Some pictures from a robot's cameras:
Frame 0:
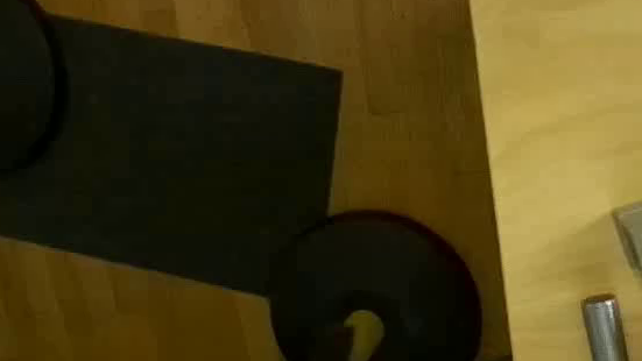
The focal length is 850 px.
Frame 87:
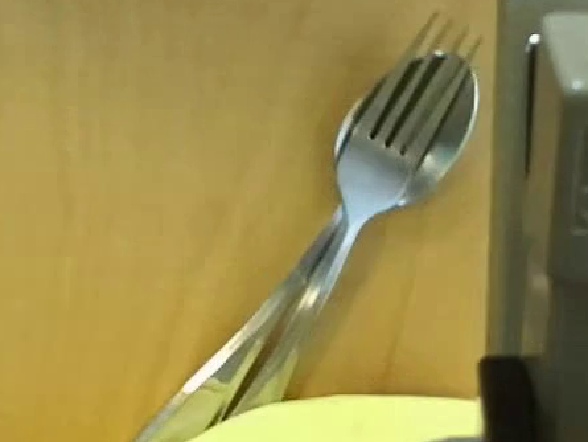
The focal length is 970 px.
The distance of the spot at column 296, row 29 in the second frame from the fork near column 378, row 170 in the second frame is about 0.06 m.
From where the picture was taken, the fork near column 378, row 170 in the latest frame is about 0.35 m away.
